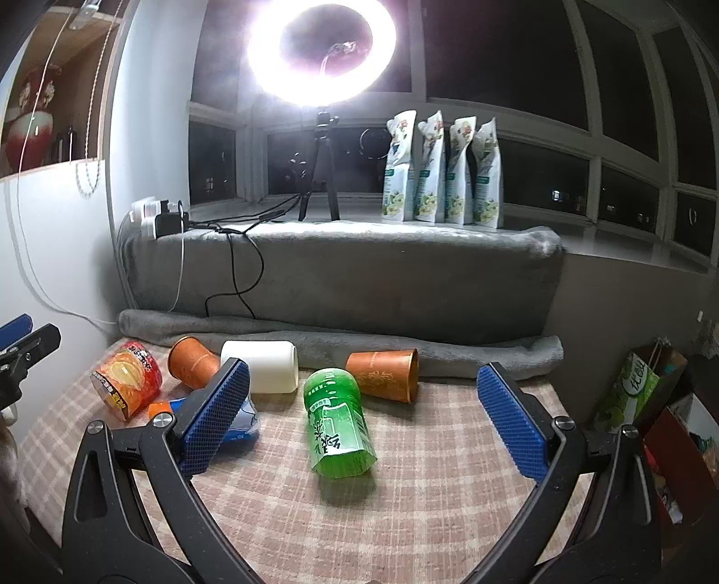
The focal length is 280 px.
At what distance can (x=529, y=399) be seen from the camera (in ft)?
0.248

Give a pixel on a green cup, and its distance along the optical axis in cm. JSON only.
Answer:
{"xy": [337, 422], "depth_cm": 23.5}

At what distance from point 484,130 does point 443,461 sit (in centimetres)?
56.0

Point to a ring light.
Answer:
(321, 50)

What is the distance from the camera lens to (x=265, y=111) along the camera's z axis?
95.6 centimetres

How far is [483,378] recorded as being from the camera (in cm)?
10.2

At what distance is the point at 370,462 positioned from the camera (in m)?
0.223

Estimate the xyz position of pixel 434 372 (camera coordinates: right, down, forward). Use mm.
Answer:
(102, 121, 360)

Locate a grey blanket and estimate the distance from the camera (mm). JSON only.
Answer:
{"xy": [342, 279], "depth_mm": 389}

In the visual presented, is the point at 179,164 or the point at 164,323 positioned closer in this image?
the point at 164,323

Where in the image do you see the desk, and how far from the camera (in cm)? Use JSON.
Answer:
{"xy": [450, 472], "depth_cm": 22.5}

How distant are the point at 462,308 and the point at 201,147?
962 mm

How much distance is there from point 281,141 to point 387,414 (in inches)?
44.60

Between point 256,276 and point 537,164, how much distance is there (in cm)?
118.0

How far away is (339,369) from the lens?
30.2 centimetres

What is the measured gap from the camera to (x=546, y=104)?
2.694 ft

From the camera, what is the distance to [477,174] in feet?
1.600

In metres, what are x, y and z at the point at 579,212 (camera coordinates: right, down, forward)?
(1.029, -0.339, 0.973)

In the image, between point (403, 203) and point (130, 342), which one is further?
point (403, 203)

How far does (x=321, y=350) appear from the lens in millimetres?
385

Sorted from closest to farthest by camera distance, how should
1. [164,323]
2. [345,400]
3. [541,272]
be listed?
[345,400]
[541,272]
[164,323]
